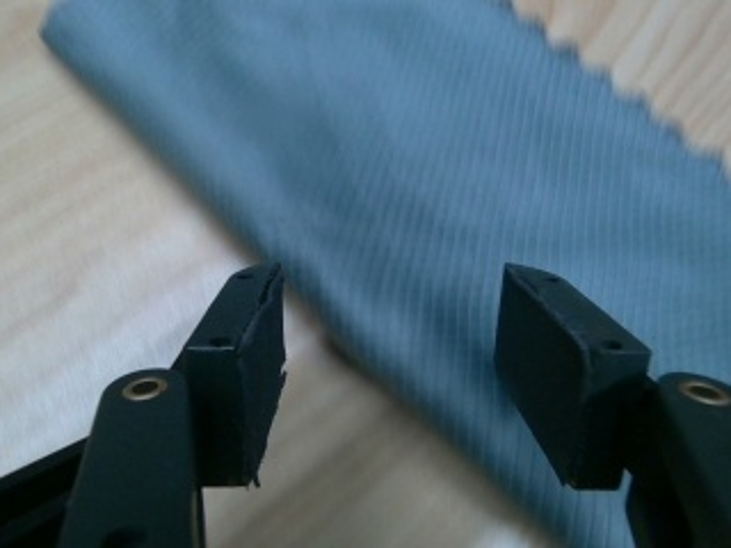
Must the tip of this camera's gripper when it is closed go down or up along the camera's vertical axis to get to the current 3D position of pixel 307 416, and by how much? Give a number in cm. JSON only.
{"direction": "down", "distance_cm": 2.6}

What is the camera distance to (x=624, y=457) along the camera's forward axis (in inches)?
2.86

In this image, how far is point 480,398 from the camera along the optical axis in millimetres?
108

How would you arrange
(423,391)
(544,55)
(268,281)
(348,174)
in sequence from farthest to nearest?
(544,55), (348,174), (423,391), (268,281)

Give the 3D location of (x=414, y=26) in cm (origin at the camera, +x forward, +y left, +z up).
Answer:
(16.7, -1.6, 8.3)

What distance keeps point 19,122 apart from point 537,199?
0.153 meters

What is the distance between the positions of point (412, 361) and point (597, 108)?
0.339 ft

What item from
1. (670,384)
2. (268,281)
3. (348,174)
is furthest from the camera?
(348,174)

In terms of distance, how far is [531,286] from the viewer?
0.090 metres

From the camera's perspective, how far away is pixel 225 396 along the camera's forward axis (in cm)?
7.0

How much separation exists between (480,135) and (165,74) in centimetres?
9.8

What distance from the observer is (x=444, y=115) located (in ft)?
0.500

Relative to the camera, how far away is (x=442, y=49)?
0.164 m

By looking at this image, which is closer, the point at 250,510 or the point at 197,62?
the point at 250,510

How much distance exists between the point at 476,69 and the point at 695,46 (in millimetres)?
79

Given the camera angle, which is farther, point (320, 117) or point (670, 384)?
point (320, 117)

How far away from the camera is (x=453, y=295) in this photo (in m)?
0.121

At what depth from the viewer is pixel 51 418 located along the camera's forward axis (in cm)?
11.0

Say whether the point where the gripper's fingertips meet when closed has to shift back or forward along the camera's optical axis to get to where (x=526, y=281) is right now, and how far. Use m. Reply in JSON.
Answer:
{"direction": "back", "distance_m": 0.023}

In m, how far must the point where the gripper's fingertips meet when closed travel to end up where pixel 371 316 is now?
0.010

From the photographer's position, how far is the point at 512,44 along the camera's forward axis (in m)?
0.167

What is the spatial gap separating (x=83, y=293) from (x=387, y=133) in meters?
0.094

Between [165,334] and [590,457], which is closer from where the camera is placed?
[590,457]

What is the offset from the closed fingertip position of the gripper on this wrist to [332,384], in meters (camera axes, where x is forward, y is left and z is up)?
(0.005, 0.012, -0.019)

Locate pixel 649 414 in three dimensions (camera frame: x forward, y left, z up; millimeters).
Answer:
(68, -38, -19)

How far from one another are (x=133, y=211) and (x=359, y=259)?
2.48 inches

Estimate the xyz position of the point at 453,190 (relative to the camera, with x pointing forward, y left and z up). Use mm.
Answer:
(142, -25, 24)
